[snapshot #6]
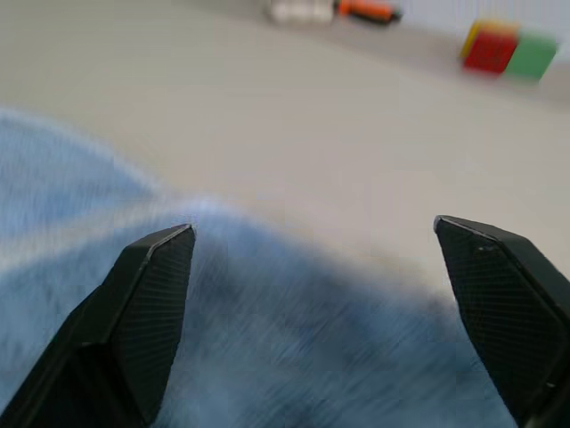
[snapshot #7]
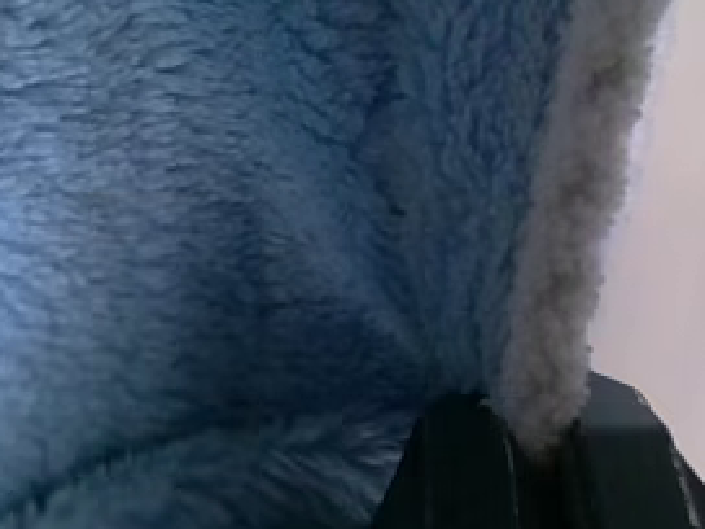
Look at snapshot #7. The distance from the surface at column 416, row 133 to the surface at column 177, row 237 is 2.4 centimetres.
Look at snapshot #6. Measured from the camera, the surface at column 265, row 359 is 10.8 centimetres away.
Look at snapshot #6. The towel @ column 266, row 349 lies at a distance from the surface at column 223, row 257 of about 3.7 centimetres.
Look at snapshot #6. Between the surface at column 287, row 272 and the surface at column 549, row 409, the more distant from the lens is the surface at column 287, row 272.
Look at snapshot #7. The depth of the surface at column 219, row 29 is 9.6 centimetres.
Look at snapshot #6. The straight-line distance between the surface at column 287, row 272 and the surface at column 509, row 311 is 7.4 centimetres.
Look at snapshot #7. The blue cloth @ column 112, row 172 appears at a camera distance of 9.5 centimetres.
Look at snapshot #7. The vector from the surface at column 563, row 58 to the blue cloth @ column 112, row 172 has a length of 4.1 centimetres.
